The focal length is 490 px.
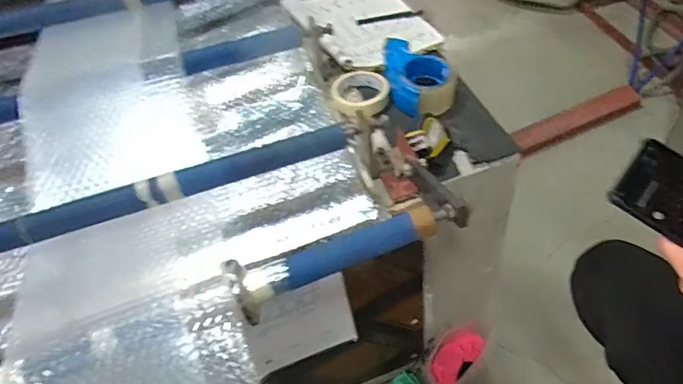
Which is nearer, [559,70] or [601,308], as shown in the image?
[601,308]

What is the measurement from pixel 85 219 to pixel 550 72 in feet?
6.851

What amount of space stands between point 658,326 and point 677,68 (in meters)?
1.711

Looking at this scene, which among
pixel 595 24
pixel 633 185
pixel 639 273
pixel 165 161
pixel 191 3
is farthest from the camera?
pixel 595 24

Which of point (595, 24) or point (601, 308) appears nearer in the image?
point (601, 308)

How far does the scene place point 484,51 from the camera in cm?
231.9

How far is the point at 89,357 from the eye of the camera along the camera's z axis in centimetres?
52.6

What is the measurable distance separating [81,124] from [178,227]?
0.724ft

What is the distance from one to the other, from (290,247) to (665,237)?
46.4cm

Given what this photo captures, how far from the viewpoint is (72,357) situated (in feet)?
1.725

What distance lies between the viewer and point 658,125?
1965 millimetres

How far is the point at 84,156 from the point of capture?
0.744 metres

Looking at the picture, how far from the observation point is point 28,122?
2.592ft

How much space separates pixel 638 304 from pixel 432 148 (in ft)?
1.263

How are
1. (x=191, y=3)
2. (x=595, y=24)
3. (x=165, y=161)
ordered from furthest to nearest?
1. (x=595, y=24)
2. (x=191, y=3)
3. (x=165, y=161)

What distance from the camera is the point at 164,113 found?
31.92 inches

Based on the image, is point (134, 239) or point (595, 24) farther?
point (595, 24)

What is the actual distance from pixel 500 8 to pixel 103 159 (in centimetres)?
195.6

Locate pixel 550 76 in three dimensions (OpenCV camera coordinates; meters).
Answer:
(0.975, -0.533, 2.224)

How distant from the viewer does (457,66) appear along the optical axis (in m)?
2.376

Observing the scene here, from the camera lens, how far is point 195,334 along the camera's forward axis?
53.0cm

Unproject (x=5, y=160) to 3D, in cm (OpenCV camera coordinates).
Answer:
(-55.9, -4.7, 92.9)

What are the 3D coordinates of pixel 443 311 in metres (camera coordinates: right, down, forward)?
(0.225, 0.263, 1.044)
